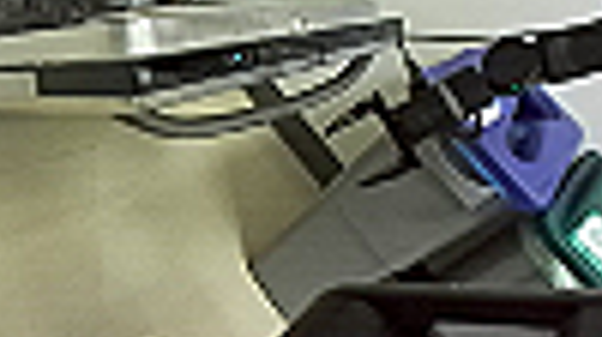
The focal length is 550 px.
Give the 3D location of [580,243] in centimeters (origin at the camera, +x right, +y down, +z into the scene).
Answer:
(44.3, 11.8, 93.9)

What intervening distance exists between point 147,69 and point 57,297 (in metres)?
0.669

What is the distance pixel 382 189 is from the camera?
1.084 m

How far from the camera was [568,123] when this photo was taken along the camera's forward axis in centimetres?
121.1

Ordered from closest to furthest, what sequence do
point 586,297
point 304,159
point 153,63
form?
point 586,297 < point 153,63 < point 304,159

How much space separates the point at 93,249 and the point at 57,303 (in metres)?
0.145

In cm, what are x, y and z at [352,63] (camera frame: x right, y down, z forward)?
(8.0, -16.9, 87.6)

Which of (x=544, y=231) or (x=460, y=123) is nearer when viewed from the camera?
(x=460, y=123)

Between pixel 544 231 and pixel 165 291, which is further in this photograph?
pixel 165 291

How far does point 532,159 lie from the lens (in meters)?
1.006

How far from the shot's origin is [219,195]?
4.798 ft

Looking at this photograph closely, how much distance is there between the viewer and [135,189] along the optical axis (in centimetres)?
129.4

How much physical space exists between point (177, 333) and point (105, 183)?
0.382 metres

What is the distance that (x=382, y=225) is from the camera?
111.1cm

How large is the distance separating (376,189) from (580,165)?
403mm

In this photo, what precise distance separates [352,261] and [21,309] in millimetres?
657

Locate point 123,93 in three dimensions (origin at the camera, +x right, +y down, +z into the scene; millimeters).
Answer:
(-185, -78, 550)

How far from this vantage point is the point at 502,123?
101.6cm

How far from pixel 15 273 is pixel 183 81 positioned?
0.660m

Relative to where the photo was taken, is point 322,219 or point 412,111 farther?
point 322,219

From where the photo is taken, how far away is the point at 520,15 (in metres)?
1.322

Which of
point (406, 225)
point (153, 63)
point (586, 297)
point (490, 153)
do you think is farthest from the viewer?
point (406, 225)

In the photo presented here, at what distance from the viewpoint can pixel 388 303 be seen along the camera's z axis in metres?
0.468
